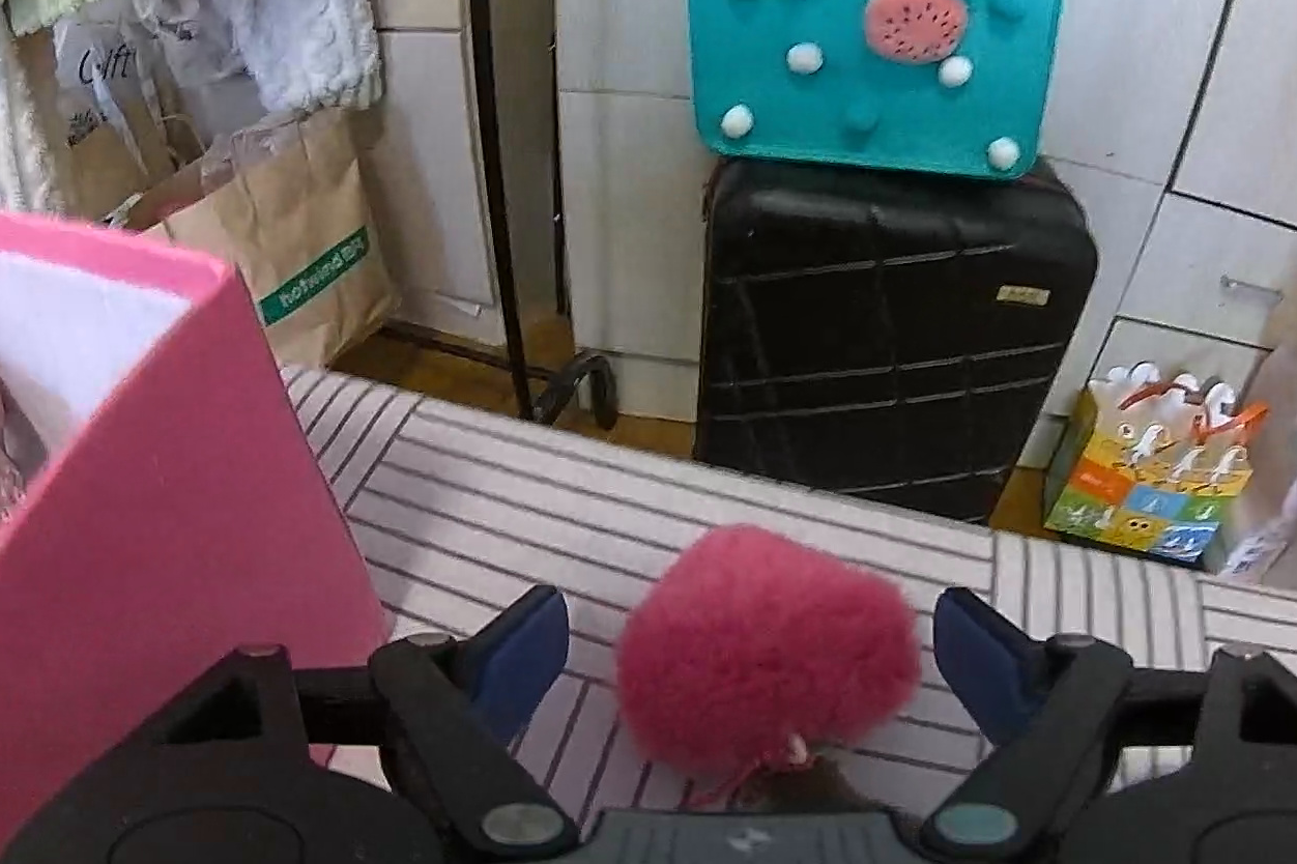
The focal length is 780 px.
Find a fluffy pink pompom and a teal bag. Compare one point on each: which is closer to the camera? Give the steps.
Fluffy pink pompom: pixel (767, 644), depth ≈ 14.8 cm
Teal bag: pixel (870, 57), depth ≈ 56.4 cm
Comparison: 14.8 < 56.4
Closer: fluffy pink pompom
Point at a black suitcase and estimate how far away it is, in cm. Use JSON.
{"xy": [886, 342], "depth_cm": 69.3}
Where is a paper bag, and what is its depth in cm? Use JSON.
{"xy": [275, 238], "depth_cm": 78.5}
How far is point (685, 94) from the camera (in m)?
0.784
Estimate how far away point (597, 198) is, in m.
0.892
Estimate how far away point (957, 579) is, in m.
0.208
